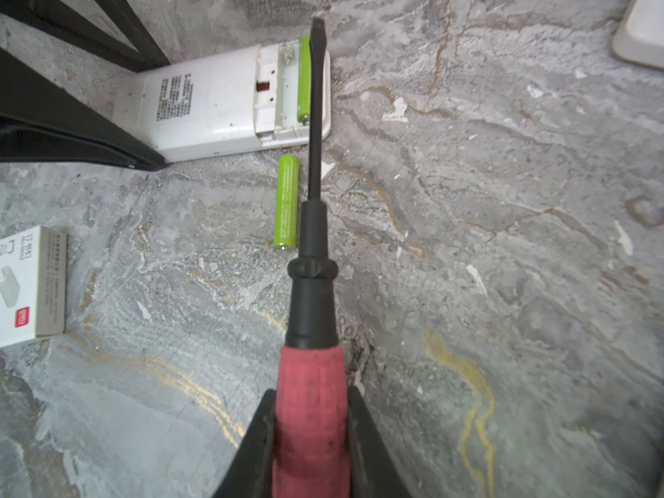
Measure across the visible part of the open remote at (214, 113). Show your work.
True size ≈ 5.2 cm
Edge pixels: (206, 57), (221, 155)
Size in the image = √((221 - 206)² + (155 - 57)²) = 99 px
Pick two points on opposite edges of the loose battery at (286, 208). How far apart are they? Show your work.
True size ≈ 4.2 cm
Edge pixels: (285, 247), (289, 155)
Size in the image = √((289 - 285)² + (247 - 155)²) = 92 px
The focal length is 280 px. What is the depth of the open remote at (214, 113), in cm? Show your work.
Depth = focal length × true size / size in the image = 280 × 5.2 / 99 = 14.7 cm
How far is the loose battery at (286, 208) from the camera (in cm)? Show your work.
Depth = focal length × true size / size in the image = 280 × 4.2 / 92 = 12.8 cm
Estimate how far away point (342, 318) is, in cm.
12.2
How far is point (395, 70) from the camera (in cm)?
14.5
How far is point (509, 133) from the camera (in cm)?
12.5
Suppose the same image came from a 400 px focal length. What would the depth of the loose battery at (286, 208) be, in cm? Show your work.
Depth = focal length × true size / size in the image = 400 × 4.2 / 92 = 18.3 cm
